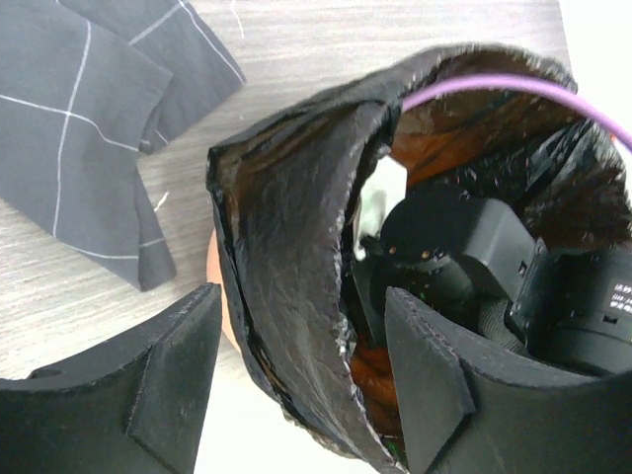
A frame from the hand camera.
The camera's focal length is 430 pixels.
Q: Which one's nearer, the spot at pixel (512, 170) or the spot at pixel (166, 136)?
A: The spot at pixel (512, 170)
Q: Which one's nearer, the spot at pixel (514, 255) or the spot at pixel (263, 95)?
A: The spot at pixel (514, 255)
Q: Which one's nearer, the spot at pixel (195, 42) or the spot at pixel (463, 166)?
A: The spot at pixel (463, 166)
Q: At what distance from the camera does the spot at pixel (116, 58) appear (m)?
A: ~0.334 meters
